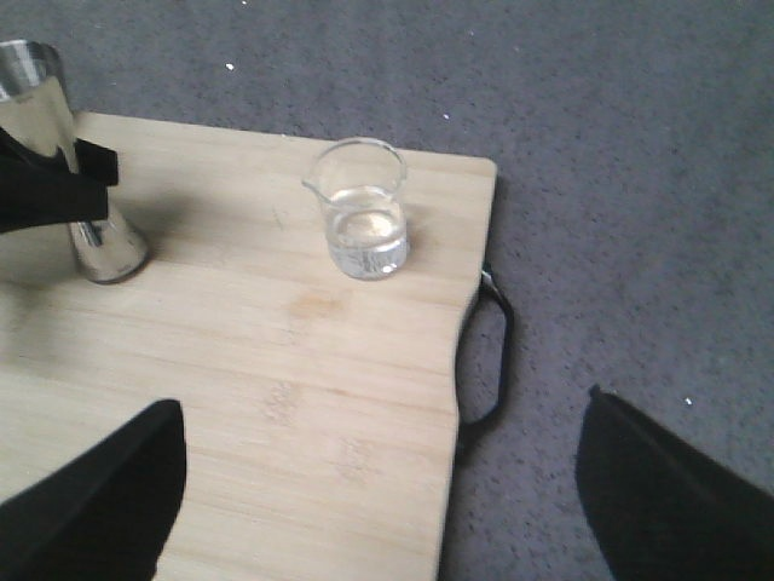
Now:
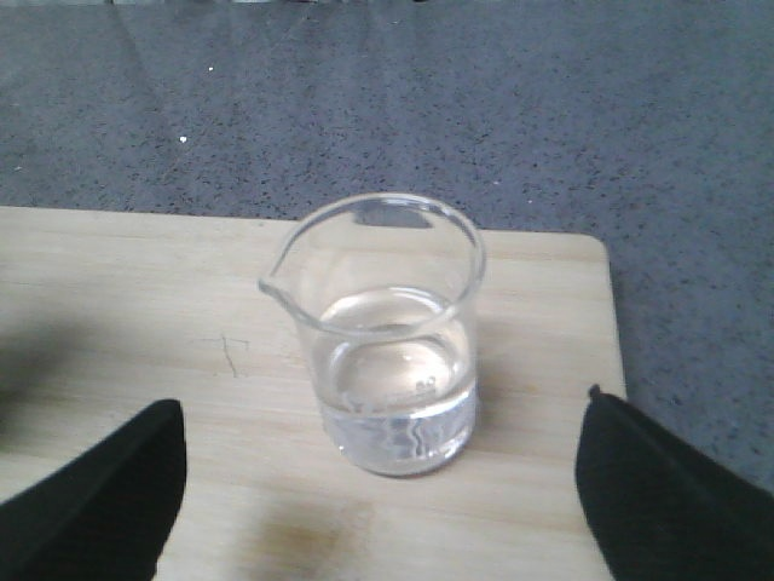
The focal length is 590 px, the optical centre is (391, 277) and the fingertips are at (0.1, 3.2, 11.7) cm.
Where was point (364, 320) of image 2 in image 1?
[351, 201]
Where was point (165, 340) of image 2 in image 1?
[240, 208]
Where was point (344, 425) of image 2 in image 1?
[339, 253]
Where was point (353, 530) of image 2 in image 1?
[342, 300]
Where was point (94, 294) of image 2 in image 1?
[193, 179]
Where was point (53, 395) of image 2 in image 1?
[183, 234]
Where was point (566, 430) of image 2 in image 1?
[451, 263]
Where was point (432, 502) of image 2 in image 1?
[380, 291]
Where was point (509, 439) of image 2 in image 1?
[422, 266]
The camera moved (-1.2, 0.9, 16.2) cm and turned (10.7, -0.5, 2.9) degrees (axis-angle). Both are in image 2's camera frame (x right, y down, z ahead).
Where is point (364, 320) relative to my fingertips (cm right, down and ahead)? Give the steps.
Same point in image 1: (351, 201)
Lens distortion: small
Corrected for the turn = (351, 201) rotated by (-10.7, 0.5, -2.9) degrees = (355, 314)
Shift in x = 355 - 364 = -9 px, too small to triangulate
Depth ≈ 15.6 cm
Right of the camera = (x - centre x) * depth / focal length = (364 - 391) * 15.6 / 590 = -0.7 cm
Down from the camera = (y - centre y) * depth / focal length = (320 - 277) * 15.6 / 590 = 1.1 cm
Offset = (right, down, depth) - fingertips = (-0.7, 1.1, 15.6) - (0.1, 3.2, 11.7) = (-0.8, -2.1, 3.9) cm
Between the fingers? no
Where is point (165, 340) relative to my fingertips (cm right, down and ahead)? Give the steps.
Same point in image 1: (240, 208)
Lens distortion: small
Corrected for the turn = (240, 208) rotated by (-10.7, 0.5, -2.9) degrees = (245, 326)
Shift in x = 245 - 165 = 80 px
Pixels from centre = 245 - 391 = -146 px
Depth = (focal length * move right - pixels from centre * move ahead) / shift = (590 * (-1.2) - (-146) * 16.2) / 80 = (-708 - (-2365.2)) / 80 = 1657.2 / 80 = 20.7 cm
Right of the camera = (x - centre x) * depth / focal length = (165 - 391) * 20.7 / 590 = -7.9 cm
Down from the camera = (y - centre y) * depth / focal length = (340 - 277) * 20.7 / 590 = 2.2 cm
Offset = (right, down, depth) - fingertips = (-7.9, 2.2, 20.7) - (0.1, 3.2, 11.7) = (-8.0, -1.0, 9.0) cm
Between the fingers? no
